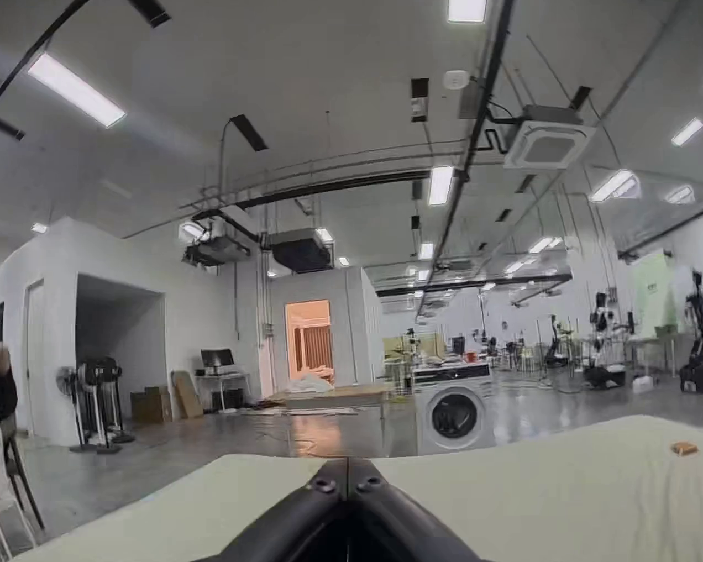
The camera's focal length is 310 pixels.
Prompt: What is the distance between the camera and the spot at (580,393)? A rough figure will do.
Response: About 3.9 m

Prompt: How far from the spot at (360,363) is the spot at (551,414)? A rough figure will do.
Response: About 4.6 m

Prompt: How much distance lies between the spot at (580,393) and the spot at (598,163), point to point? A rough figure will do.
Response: About 6.6 m

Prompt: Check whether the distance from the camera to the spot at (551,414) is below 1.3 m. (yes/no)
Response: No

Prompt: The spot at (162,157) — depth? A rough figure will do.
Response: About 5.8 m

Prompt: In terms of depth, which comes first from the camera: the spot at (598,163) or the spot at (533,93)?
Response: The spot at (533,93)

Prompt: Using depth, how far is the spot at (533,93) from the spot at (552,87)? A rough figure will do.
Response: About 0.4 m

